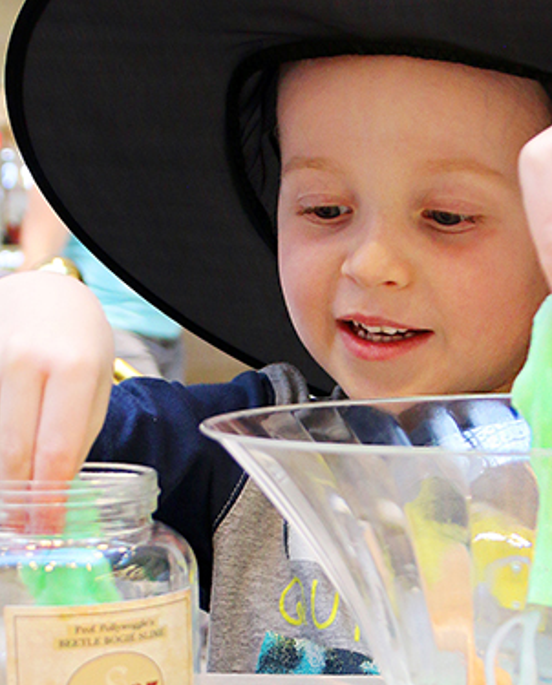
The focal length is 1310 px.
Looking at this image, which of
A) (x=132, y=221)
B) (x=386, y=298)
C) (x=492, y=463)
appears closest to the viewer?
(x=492, y=463)

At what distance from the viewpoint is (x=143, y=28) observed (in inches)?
36.0

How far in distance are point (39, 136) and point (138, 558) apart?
53cm

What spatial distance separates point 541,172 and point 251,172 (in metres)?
0.54

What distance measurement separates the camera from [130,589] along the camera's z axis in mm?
557

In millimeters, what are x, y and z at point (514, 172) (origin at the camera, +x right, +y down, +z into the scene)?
(161, -114, 896)

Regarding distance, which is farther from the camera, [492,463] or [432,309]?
[432,309]

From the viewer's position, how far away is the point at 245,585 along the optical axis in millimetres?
977

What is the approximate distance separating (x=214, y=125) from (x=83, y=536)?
520mm

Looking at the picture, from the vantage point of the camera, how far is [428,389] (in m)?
0.92

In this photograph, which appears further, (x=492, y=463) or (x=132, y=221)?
(x=132, y=221)

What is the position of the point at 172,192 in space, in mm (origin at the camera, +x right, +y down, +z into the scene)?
(-82, -118, 1062)

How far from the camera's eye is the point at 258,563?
98cm

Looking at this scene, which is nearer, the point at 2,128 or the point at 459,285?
the point at 459,285

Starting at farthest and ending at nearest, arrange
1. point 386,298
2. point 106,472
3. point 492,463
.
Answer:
point 386,298, point 106,472, point 492,463

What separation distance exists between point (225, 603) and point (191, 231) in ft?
1.01

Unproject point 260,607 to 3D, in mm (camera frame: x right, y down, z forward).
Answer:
(-12, 197, 961)

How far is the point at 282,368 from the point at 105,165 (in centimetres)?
22

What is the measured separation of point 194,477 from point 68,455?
432 mm

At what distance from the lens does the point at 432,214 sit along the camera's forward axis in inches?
34.5

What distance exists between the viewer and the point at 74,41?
933 mm

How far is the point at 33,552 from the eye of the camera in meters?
0.55

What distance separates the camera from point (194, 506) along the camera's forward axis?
102 cm
